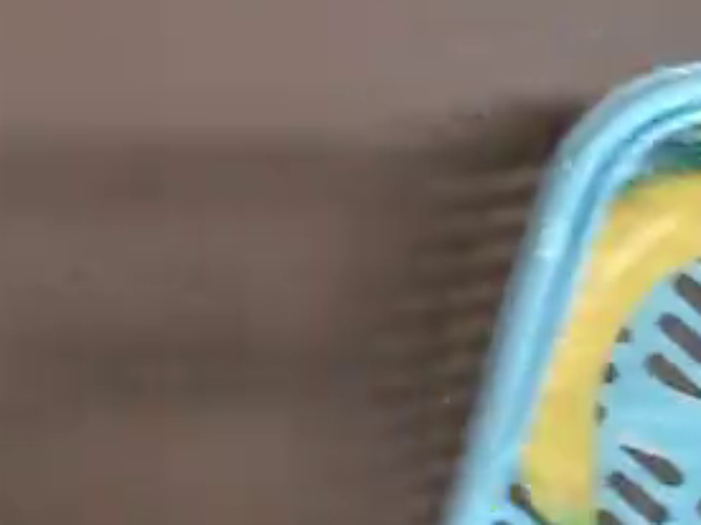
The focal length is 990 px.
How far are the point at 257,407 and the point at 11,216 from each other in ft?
0.44

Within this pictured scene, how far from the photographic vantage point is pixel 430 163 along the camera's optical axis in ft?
1.35

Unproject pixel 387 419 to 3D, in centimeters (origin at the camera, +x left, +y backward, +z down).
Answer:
(-1.6, -43.3, 6.8)

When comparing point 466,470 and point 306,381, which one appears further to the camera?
point 306,381

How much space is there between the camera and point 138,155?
417 mm

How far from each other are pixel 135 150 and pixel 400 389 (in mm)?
152

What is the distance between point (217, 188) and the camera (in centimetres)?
41.8

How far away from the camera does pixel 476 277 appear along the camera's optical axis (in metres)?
0.42

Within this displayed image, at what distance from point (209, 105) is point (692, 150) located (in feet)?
0.64

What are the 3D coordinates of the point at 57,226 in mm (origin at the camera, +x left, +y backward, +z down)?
(126, -425, -16)

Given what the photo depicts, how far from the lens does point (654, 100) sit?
26.1 cm

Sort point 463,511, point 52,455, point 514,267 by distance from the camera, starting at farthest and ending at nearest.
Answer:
1. point 52,455
2. point 514,267
3. point 463,511

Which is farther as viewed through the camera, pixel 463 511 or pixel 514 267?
pixel 514 267

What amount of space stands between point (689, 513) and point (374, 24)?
0.25 metres

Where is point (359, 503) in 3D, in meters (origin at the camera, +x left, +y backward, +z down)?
(-0.004, -0.441, 0.106)

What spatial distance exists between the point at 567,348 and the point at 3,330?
0.794 ft

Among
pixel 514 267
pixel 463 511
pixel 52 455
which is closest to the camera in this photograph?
pixel 463 511

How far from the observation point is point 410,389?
430 millimetres

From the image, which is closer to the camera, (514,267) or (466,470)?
(466,470)

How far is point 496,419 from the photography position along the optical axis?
0.925ft

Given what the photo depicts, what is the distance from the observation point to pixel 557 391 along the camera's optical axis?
14.35 inches

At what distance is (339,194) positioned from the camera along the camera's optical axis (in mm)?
415

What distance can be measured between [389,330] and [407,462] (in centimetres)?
6.0
